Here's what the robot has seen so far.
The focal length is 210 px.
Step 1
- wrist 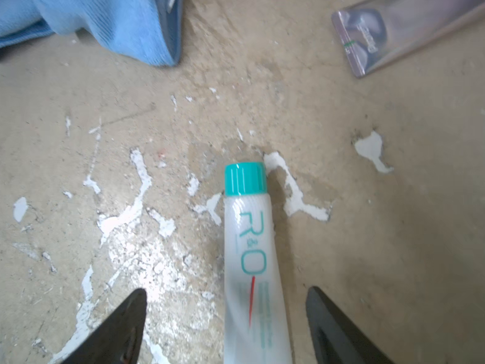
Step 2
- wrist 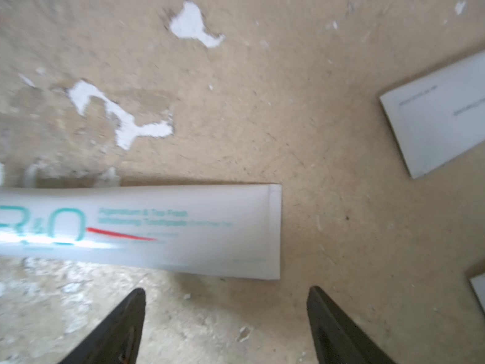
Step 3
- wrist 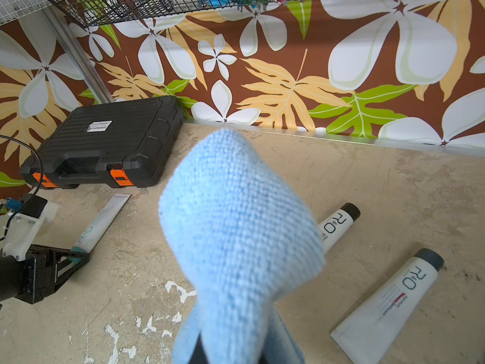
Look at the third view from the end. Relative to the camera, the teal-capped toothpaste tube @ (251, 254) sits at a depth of 12 cm.
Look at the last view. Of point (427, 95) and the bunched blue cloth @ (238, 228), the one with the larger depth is point (427, 95).
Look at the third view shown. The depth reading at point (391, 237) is 35 cm.
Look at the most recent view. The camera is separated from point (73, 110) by 65 cm.
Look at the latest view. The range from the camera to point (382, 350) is 26 cm.
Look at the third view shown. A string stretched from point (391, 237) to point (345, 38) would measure 33 cm.
